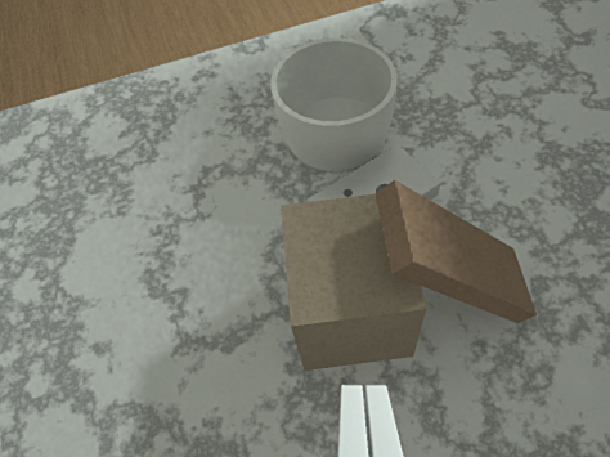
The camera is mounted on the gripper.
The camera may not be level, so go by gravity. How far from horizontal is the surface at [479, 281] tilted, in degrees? 46 deg
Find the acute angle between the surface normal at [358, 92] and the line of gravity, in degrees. 79 deg
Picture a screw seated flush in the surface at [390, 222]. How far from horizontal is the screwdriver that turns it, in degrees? 46 deg
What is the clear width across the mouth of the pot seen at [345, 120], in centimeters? 10.0cm
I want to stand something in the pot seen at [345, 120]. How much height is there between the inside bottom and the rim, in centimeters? 6.1cm
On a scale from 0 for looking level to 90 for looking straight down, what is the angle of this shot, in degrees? 56 deg
